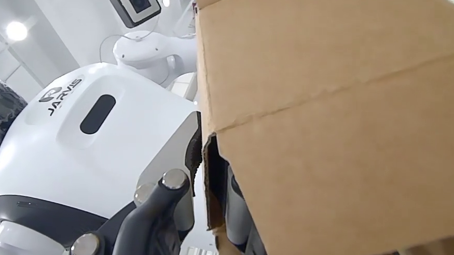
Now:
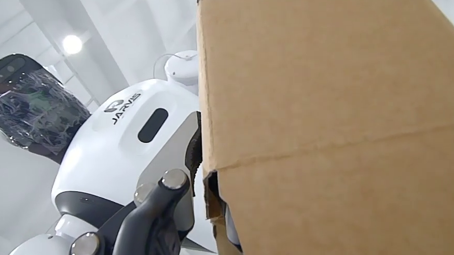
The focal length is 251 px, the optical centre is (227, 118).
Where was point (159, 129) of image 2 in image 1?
[105, 118]
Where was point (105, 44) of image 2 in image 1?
[54, 30]
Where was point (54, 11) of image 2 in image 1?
out of view
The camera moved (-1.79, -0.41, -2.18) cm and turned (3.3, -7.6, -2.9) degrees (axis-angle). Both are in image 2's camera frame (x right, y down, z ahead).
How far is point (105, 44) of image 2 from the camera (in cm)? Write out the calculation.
Same point in image 1: (54, 30)
Lens distortion: small
Corrected for the turn = (54, 30) rotated by (-3.3, 7.6, 2.9) degrees = (106, 45)
Shift in x = 106 − 105 = 1 px, too small to triangulate
Depth ≈ 413.5 cm
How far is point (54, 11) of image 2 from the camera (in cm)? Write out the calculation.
Same point in image 1: out of view, so can't triangulate
Depth ≈ 384.8 cm
